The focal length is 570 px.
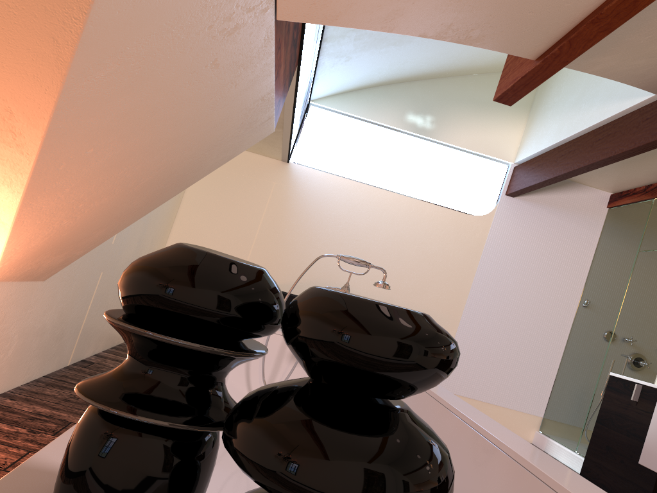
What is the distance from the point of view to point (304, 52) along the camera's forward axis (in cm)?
350

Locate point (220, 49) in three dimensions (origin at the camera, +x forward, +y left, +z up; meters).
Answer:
(1.58, 0.30, 0.61)

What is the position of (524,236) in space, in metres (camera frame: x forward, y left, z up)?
(5.44, -1.88, 0.31)

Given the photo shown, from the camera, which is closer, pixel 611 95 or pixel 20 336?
pixel 20 336

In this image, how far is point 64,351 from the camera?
3.35 m

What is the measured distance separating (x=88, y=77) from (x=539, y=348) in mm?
5021

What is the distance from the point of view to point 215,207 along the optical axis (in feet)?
17.0

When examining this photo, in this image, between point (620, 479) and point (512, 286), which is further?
point (512, 286)

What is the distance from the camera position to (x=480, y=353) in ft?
17.7

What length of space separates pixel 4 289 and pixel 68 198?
71cm

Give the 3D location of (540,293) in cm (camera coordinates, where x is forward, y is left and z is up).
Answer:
(544, -203, -23)

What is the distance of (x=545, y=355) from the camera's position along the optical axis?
17.9 ft

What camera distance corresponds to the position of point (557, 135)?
4.66 meters

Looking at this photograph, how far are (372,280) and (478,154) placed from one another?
1.60 m

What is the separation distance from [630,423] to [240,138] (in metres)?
1.97

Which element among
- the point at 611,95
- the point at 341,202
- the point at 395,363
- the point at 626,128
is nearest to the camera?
the point at 395,363

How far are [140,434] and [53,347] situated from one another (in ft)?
10.2

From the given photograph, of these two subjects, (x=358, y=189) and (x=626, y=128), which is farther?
(x=358, y=189)

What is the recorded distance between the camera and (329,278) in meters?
5.26

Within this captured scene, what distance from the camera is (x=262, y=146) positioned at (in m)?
4.87

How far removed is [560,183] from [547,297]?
1106 millimetres

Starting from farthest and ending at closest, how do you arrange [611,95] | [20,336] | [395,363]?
[611,95]
[20,336]
[395,363]

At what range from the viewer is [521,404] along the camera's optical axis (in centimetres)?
543
